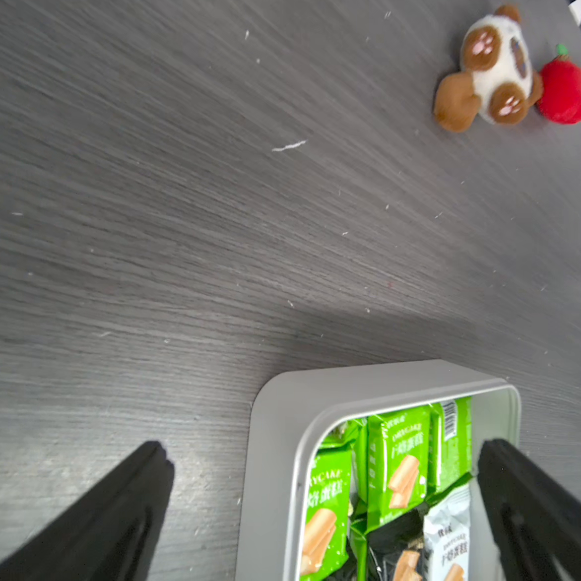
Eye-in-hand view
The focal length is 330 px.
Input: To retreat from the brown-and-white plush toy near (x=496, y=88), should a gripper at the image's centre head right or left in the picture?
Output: left
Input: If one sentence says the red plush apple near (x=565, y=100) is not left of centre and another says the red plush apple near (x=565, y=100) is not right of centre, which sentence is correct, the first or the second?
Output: the first
